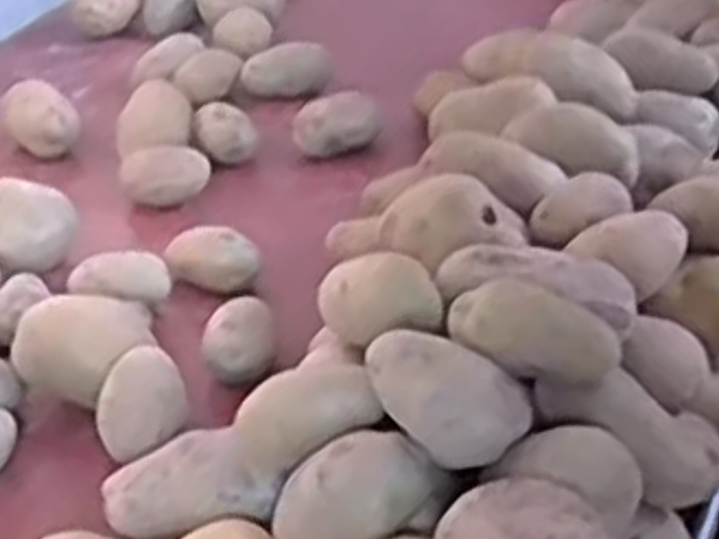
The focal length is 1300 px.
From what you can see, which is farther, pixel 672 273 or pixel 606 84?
pixel 606 84

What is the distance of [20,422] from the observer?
752 millimetres

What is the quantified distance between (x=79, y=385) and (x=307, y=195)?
0.308 m

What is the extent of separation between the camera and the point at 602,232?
2.229ft

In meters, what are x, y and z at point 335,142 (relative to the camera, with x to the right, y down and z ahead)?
(-0.019, -0.099, 1.034)

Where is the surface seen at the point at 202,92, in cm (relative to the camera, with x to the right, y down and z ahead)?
(-13.3, -15.0, 110.3)

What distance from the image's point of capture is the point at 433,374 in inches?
23.53

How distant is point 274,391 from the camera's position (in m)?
0.634

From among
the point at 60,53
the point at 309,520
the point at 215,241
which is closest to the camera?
the point at 309,520

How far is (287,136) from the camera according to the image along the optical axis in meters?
1.040

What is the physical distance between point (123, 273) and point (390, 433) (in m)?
0.302

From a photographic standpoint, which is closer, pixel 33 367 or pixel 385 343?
pixel 385 343

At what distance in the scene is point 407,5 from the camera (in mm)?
1414

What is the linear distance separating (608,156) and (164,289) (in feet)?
0.972

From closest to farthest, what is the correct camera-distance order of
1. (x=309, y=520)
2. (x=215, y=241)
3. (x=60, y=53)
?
(x=309, y=520), (x=215, y=241), (x=60, y=53)

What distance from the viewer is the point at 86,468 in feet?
2.376

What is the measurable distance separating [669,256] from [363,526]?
226mm

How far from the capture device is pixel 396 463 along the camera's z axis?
0.592m

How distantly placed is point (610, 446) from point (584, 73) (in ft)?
1.132

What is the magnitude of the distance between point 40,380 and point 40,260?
0.484 feet

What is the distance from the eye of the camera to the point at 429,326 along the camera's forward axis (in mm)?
632

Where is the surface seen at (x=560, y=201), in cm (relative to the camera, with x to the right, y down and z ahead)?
(11.1, -3.7, 73.9)

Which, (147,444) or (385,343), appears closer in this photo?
(385,343)
